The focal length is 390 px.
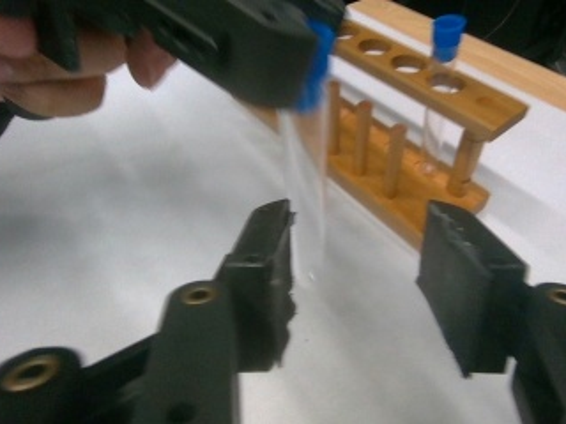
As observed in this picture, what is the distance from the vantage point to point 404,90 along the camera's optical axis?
0.23m

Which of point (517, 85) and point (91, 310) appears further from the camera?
point (517, 85)

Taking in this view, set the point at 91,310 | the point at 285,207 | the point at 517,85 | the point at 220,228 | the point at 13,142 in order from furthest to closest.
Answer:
1. the point at 517,85
2. the point at 13,142
3. the point at 220,228
4. the point at 91,310
5. the point at 285,207

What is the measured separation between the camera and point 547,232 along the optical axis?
9.68 inches

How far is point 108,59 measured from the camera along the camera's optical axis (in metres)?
0.15

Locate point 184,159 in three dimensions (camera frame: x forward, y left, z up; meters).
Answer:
(0.325, 0.080, 0.043)

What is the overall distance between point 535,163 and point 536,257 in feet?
0.31

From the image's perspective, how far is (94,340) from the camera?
22.8 centimetres

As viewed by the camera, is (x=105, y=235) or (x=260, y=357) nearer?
(x=260, y=357)

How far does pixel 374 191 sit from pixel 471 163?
6.6cm

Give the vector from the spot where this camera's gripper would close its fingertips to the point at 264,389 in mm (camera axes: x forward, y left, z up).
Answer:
(89, 29, -85)

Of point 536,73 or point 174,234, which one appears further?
point 536,73

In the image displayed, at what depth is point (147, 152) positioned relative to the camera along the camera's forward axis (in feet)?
1.10

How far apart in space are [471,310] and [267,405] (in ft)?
0.50

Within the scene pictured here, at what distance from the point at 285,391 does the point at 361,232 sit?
11.3 cm

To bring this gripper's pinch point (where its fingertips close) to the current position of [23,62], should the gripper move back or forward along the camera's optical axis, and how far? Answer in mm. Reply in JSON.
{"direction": "forward", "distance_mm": 29}

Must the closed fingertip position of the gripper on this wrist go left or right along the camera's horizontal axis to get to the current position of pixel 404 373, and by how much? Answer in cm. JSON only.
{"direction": "right", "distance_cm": 4.4}

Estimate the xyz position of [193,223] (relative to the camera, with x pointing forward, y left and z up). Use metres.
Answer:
(0.279, 0.062, -0.008)

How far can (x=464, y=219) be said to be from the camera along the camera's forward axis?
86 mm

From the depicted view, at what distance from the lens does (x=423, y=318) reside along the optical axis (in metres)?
0.21

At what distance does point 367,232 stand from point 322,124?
161 mm

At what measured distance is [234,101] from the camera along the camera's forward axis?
37.6 cm

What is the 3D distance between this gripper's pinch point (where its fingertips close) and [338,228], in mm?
155

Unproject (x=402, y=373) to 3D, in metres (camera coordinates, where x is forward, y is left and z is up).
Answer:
(0.197, -0.063, -0.085)

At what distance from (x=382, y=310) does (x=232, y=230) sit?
115 millimetres

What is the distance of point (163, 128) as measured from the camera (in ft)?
1.17

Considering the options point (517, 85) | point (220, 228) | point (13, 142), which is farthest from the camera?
point (517, 85)
